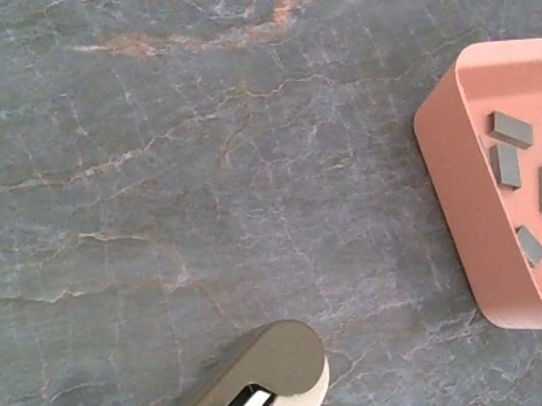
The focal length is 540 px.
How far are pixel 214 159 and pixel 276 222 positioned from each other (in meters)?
0.04

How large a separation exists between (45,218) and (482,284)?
0.18m

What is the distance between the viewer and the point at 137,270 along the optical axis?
0.20 m

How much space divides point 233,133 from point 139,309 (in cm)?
8.4

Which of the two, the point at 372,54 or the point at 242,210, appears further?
the point at 372,54

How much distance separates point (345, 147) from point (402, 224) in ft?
0.14

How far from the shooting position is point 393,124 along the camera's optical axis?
26.5 cm

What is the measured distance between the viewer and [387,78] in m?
0.27

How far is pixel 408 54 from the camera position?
284 mm

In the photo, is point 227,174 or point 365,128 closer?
point 227,174

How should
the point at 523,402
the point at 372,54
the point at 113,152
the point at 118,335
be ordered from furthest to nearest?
the point at 372,54 > the point at 523,402 > the point at 113,152 > the point at 118,335

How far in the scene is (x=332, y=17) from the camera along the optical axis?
0.28m

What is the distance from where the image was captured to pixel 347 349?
0.712 ft

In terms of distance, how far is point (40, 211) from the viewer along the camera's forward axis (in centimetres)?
19.7

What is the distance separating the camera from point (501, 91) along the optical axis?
29.0 cm

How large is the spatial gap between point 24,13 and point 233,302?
14.2 cm

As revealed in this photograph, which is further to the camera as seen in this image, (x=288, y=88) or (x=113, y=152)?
(x=288, y=88)

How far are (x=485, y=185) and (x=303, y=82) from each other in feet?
0.31

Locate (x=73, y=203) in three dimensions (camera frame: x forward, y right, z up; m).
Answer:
(0.202, -0.073, 0.000)

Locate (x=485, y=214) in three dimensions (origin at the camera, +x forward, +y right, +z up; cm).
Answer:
(22.4, 9.0, -0.5)

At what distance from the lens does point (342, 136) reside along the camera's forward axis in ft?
0.83

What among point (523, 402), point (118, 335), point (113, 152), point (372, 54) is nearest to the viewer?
point (118, 335)

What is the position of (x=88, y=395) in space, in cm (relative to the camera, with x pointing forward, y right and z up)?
(18.1, -6.2, -6.5)
